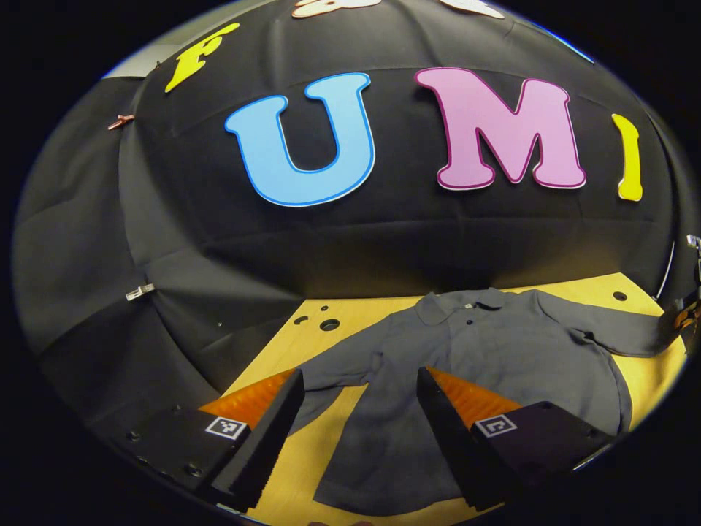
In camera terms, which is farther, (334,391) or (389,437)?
(334,391)

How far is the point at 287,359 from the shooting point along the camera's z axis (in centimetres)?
47.4

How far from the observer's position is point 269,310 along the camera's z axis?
70.6cm

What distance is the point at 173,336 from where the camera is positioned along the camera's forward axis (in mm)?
548

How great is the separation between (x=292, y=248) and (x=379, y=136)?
36.1cm

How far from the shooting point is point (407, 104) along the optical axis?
1.077ft

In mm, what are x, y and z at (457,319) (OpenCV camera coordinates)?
(243, 146, 479)

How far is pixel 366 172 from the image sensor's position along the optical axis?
0.420m

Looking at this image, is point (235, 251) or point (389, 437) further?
point (235, 251)

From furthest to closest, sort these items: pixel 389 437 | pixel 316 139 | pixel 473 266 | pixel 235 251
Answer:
pixel 235 251 > pixel 473 266 > pixel 316 139 > pixel 389 437

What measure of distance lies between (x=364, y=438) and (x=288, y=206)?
52.2 cm

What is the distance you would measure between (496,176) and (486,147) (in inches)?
2.62

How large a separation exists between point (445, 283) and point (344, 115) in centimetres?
48.8

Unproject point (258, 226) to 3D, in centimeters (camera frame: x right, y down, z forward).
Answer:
(-23.3, -10.6, 55.2)

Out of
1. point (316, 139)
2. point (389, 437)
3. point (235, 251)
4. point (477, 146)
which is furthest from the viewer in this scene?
point (235, 251)

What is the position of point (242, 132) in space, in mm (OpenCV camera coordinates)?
(-247, -337, 413)

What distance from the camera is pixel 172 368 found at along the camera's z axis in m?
0.502

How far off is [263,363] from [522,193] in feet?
2.308

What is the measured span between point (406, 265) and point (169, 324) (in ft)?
2.410

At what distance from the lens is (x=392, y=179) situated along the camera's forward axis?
0.420 m

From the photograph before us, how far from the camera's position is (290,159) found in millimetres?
436

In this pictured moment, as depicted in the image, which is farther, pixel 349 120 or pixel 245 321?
pixel 245 321

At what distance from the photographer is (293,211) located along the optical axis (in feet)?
1.664
